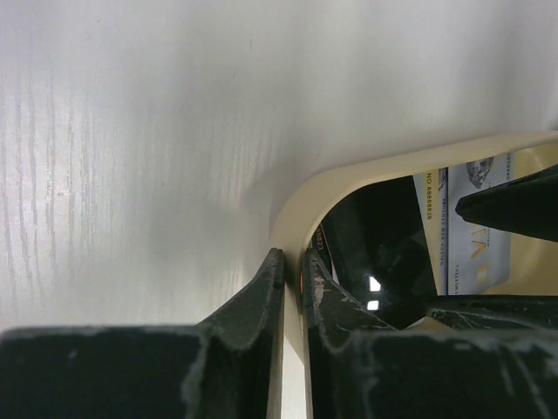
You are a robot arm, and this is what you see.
Prompt: In the actual world, the spot at column 123, row 301 is how far from the spot at column 39, row 223? (Unit: mm)
Response: approximately 44 mm

Prompt: In the actual world, the spot at column 469, row 270 is how far from the spot at column 456, row 223? (Unit: mm)
Response: approximately 31 mm

Prompt: In the actual world, the spot at column 354, row 141 is how far from the spot at column 211, row 287? (Unit: mm)
Response: approximately 96 mm

Prompt: Which is closer to the camera if you compare the spot at column 39, row 223 and the spot at column 211, row 287?
Response: the spot at column 39, row 223

Prompt: I'd like to know which is nearer the camera: the spot at column 469, row 270 or the spot at column 354, row 141.
Response: the spot at column 354, row 141

